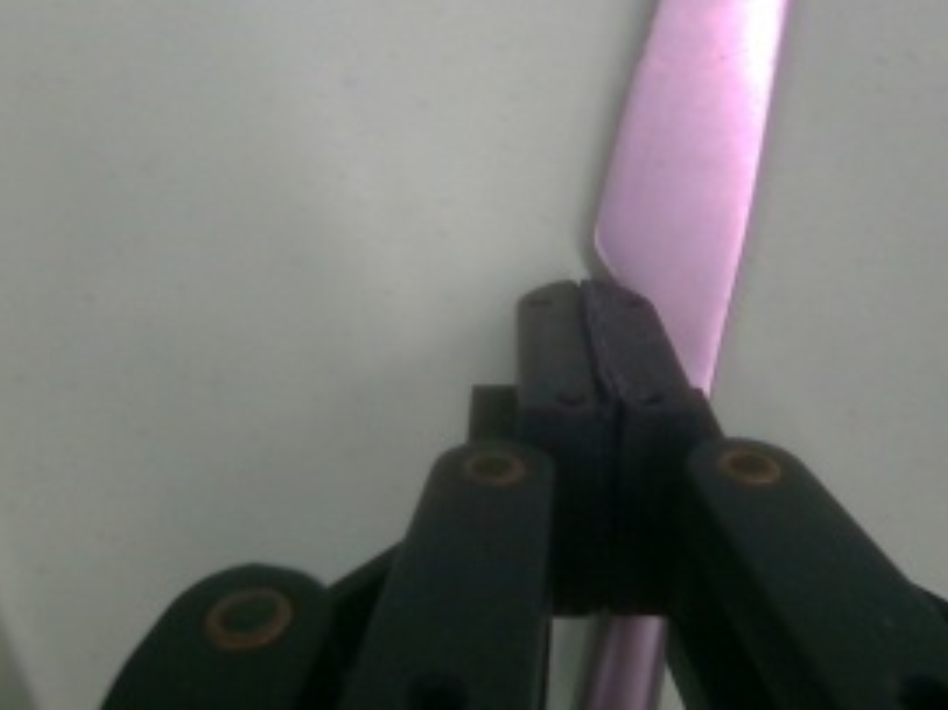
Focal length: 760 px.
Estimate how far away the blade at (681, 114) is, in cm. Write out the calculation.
Actual size ≈ 2.1 cm
Edges: (629, 102), (765, 133)
Size in pixels = √((765 - 629)² + (133 - 102)²) = 139 px
Depth = focal length · actual size / size in pixels = 760 · 2.1 / 139 = 11.5 cm
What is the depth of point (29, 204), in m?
0.113
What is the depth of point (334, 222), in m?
0.114
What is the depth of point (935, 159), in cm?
11.6
